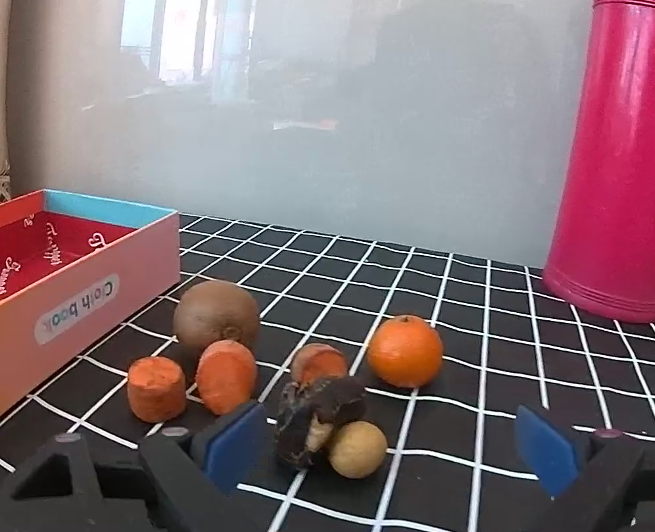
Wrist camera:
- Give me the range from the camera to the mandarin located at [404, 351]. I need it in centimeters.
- 26 cm
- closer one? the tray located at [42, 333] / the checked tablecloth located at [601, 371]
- the tray
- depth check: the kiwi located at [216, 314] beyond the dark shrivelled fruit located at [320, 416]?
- yep
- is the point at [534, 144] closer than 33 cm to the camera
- nope
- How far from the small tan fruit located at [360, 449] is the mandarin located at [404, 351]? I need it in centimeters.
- 8 cm
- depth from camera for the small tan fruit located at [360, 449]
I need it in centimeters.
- 19 cm
